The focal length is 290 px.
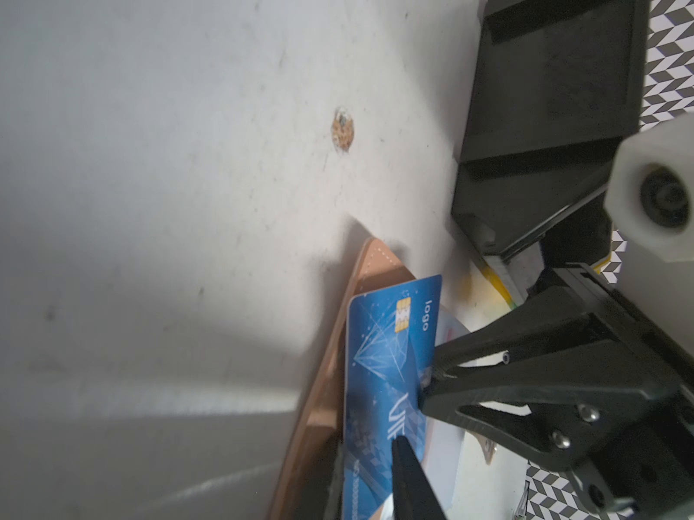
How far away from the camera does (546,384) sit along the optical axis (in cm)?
10.8

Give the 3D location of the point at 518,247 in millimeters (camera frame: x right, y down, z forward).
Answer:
(86, -6, 145)

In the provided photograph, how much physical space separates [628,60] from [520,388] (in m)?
0.149

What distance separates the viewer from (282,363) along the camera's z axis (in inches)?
3.15

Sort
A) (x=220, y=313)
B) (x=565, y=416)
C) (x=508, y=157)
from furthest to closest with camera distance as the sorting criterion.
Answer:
(x=508, y=157) > (x=565, y=416) > (x=220, y=313)

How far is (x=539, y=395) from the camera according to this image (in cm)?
11.0

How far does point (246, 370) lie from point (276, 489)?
0.121ft

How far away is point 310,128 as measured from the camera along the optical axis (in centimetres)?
8.4

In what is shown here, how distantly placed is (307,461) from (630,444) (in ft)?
0.452

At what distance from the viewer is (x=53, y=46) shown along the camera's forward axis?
0.045m

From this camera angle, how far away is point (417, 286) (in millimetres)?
111

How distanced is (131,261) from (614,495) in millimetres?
188

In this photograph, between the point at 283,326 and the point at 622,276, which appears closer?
the point at 283,326

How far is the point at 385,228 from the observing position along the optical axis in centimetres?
11.8

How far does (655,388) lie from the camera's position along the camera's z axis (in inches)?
3.80

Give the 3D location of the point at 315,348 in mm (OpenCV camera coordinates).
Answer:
(-10, 26, 90)

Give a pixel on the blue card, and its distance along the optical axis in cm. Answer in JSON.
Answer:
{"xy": [387, 360], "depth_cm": 10.5}

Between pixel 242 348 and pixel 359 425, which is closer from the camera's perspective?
pixel 242 348
